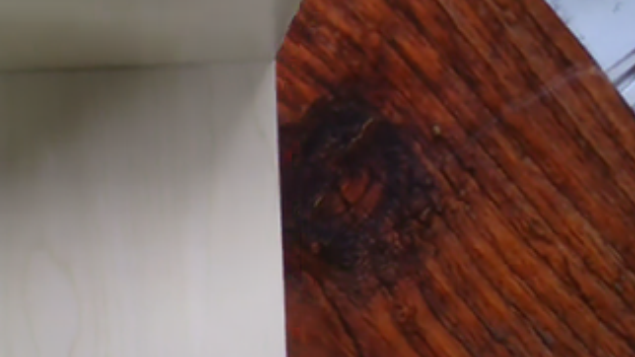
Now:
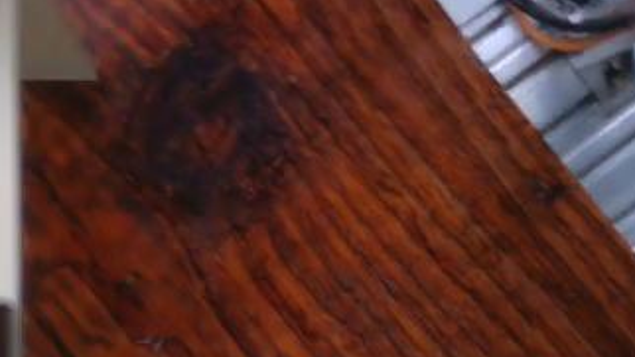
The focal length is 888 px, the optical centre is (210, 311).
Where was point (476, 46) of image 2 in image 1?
[621, 89]
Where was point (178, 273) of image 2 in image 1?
[326, 332]
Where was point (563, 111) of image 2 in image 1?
out of view
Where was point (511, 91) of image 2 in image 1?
out of view
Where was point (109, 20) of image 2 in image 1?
hidden
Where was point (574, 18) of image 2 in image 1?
out of view
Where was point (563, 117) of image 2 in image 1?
out of view
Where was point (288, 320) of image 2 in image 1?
out of view
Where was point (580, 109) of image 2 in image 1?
out of view
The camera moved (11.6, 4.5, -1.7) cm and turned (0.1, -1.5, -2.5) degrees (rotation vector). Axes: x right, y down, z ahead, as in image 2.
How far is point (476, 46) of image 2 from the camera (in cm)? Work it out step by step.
Match in image 1: (621, 89)
Lens distortion: small
Corrected for the turn = (621, 89) rotated by (-0.1, 1.5, 2.5) degrees = (659, 107)
Disparity in x = 659 - 476 = 183 px
Pixels from centre = 659 - 210 = 449 px
Depth = (focal length × move right - pixels from centre × move ahead) / disparity = (888 × 11.6 - 449 × (-1.7)) / 183 = (10300.8 - (-763.3)) / 183 = 11064.1 / 183 = 60.5 cm
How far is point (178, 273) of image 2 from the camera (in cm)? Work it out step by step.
Match in image 1: (326, 332)
Lens distortion: small
Corrected for the turn = (326, 332) rotated by (-0.1, 1.5, 2.5) degrees = (349, 339)
Disparity in x = 349 - 178 = 171 px
Pixels from centre = 349 - 210 = 139 px
Depth = (focal length × move right - pixels from centre × move ahead) / disparity = (888 × 11.6 - 139 × (-1.7)) / 171 = (10300.8 - (-236.3)) / 171 = 10537.1 / 171 = 61.6 cm
